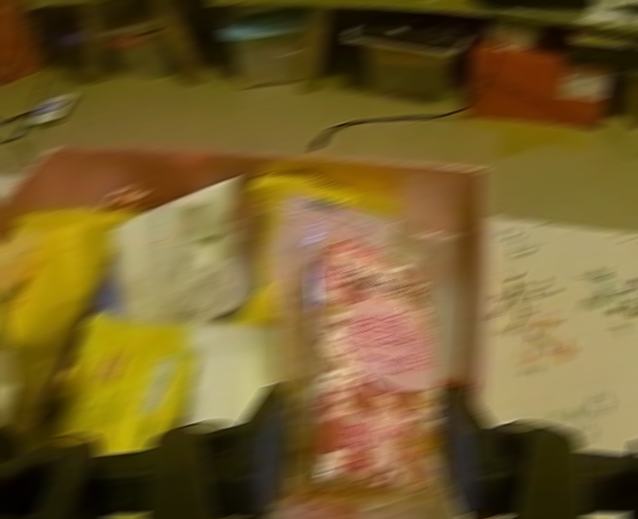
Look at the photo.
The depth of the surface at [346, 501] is 11.8 cm.
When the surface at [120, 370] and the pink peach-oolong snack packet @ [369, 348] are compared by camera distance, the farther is the surface at [120, 370].
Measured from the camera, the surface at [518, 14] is 83.9 cm away.
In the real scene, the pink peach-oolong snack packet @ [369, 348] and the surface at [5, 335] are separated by 10.1 cm, point to point.
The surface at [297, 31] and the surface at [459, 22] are 27.6 cm apart.
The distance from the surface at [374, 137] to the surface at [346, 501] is 90.2 cm.
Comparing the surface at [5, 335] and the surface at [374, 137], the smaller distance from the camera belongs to the surface at [5, 335].
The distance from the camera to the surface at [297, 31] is 100.9 cm.
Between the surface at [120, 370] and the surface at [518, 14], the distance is 82.1 cm.
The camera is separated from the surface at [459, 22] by 92.8 cm.
